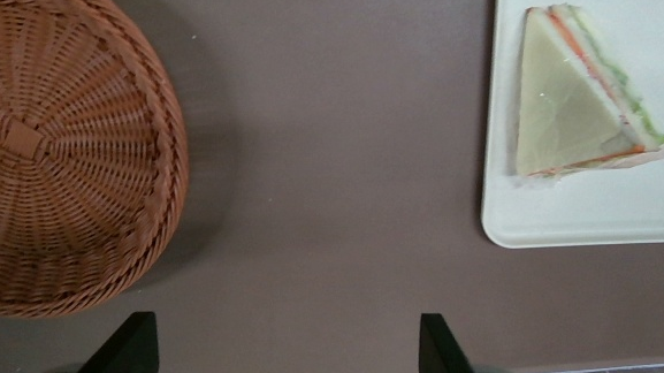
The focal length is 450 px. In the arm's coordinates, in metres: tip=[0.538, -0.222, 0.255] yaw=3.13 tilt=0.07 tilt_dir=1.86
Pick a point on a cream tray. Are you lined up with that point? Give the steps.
Cream tray: at (580, 210)
Going straight down, the gripper lands at: (304, 170)
Gap right in the picture: about 0.263 m
Gap up in the picture: about -0.044 m
Picture right, in the arm's axes = (cos(yaw), sin(yaw)) = (cos(3.13), sin(3.13)) = (-1.000, 0.012)
Picture up, in the arm's axes = (-sin(yaw), cos(yaw)) = (-0.012, -1.000)
Move = gap right * picture right + gap up * picture up = 0.263 * (-1.000, 0.012) + (-0.044) * (-0.012, -1.000) = (-0.262, 0.047) m
New position = tip + move = (0.538, -0.222) + (-0.262, 0.047) = (0.276, -0.175) m
Distance to move = sqrt((-0.262)^2 + 0.047^2) = 0.266 m
Lined up (within 0.02 m)? 0.266 >= 0.02, so no
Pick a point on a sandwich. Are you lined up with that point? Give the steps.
Sandwich: at (580, 94)
Going straight down, the gripper lands at: (304, 170)
Gap right in the picture: about 0.205 m
Gap up in the picture: about 0.069 m
Picture right, in the arm's axes = (cos(yaw), sin(yaw)) = (cos(3.13), sin(3.13)) = (-1.000, 0.012)
Picture up, in the arm's axes = (-sin(yaw), cos(yaw)) = (-0.012, -1.000)
Move = gap right * picture right + gap up * picture up = 0.205 * (-1.000, 0.012) + 0.069 * (-0.012, -1.000) = (-0.206, -0.067) m
New position = tip + move = (0.538, -0.222) + (-0.206, -0.067) = (0.332, -0.289) m
Distance to move = sqrt((-0.206)^2 + (-0.067)^2) = 0.217 m
Lined up (within 0.02 m)? 0.217 >= 0.02, so no
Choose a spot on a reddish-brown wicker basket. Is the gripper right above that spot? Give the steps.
Reddish-brown wicker basket: at (39, 137)
Going straight down, the gripper lands at: (304, 170)
Gap right in the picture: about -0.222 m
Gap up in the picture: about 0.038 m
Picture right, in the arm's axes = (cos(yaw), sin(yaw)) = (cos(3.13), sin(3.13)) = (-1.000, 0.012)
Picture up, in the arm's axes = (-sin(yaw), cos(yaw)) = (-0.012, -1.000)
Move = gap right * picture right + gap up * picture up = -0.222 * (-1.000, 0.012) + 0.038 * (-0.012, -1.000) = (0.222, -0.041) m
New position = tip + move = (0.538, -0.222) + (0.222, -0.041) = (0.760, -0.263) m
Distance to move = sqrt(0.222^2 + (-0.041)^2) = 0.226 m
Lined up (within 0.02 m)? 0.226 >= 0.02, so no
